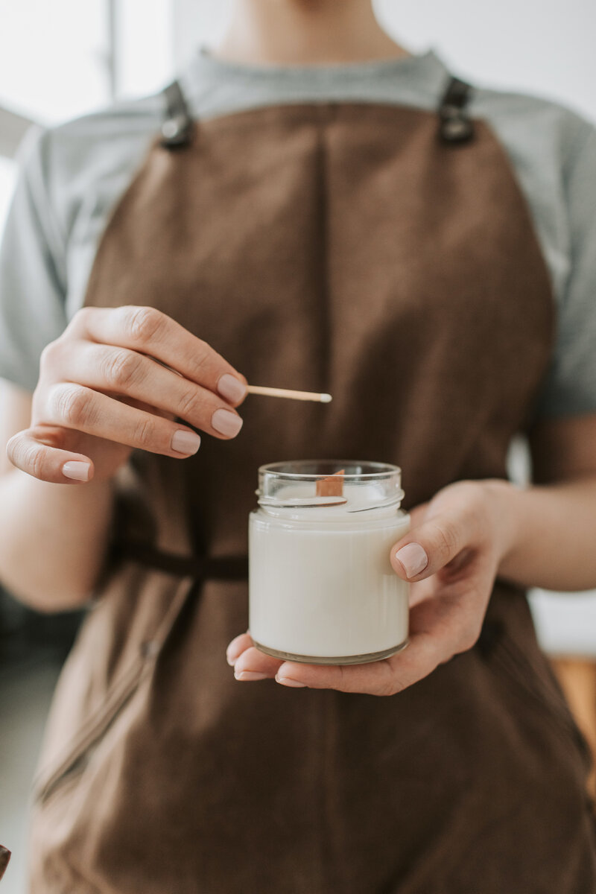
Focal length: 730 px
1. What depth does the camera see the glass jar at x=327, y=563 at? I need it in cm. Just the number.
32.0
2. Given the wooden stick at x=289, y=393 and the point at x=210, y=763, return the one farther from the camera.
point at x=210, y=763
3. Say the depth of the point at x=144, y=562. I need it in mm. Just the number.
463
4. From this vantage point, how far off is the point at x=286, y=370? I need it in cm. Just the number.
41.8
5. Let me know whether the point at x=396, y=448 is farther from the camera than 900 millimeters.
nope
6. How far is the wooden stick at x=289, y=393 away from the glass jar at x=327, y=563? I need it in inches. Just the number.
3.0
